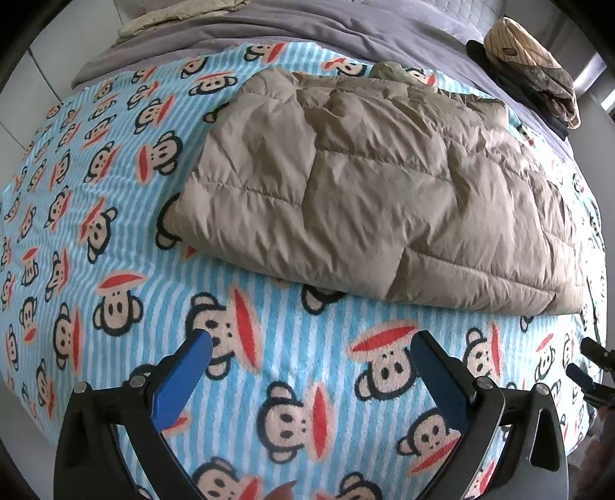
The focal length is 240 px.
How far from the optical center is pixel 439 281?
0.554 ft

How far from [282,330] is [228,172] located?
14.6 cm

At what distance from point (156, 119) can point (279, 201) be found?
280 mm

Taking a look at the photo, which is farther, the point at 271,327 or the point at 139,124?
the point at 139,124

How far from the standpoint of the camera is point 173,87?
10.81 inches

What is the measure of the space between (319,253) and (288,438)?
0.543 ft

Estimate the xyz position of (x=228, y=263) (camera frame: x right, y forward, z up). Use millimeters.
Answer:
(-78, 217, 0)

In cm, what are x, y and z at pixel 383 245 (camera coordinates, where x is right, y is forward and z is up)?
(5.2, 16.4, 1.3)

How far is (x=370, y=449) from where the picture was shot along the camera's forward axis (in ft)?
0.559

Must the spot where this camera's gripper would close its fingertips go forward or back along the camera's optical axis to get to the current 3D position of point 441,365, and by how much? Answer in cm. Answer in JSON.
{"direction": "back", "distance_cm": 5.5}

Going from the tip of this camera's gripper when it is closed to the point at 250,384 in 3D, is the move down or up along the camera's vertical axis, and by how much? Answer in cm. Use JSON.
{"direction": "down", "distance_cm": 7.1}

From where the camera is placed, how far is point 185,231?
0.583ft

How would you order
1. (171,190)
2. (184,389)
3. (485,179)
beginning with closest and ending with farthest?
(184,389) < (485,179) < (171,190)

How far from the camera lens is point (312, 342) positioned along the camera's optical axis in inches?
8.06

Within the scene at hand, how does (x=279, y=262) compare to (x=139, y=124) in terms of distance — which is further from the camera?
(x=139, y=124)

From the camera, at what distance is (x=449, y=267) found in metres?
0.164

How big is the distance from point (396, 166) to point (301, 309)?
148 millimetres

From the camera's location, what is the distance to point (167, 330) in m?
0.189

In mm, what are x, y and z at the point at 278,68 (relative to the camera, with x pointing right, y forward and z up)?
(-40, 230, 253)

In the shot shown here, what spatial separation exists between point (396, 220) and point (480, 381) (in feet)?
0.403

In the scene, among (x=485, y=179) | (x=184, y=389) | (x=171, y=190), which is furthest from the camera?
(x=171, y=190)

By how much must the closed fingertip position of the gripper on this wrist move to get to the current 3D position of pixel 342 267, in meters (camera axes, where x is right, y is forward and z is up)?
(0.023, 0.038, 0.032)

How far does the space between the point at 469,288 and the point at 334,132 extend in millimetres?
175

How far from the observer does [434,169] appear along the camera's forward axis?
0.170 meters

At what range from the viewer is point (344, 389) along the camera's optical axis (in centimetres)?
19.2

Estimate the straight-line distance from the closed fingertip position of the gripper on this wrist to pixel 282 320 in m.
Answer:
0.083

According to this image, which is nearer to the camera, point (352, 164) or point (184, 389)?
point (184, 389)
